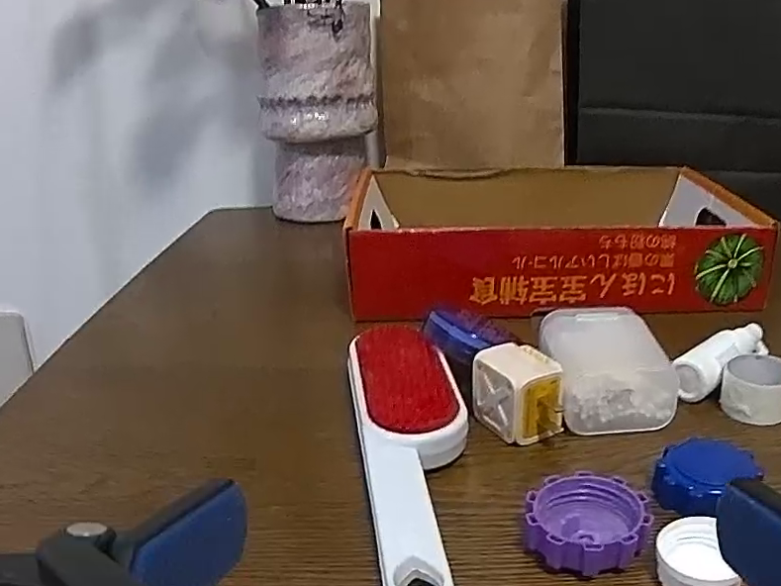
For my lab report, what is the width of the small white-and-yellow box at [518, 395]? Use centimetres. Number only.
5.0
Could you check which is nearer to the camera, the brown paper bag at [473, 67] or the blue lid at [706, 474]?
blue lid
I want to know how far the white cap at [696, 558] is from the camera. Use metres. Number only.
0.283
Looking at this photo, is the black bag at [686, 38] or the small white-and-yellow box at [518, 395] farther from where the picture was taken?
black bag
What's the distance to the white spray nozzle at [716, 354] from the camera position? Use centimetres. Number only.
43.7
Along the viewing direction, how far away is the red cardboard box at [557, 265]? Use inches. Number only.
21.4
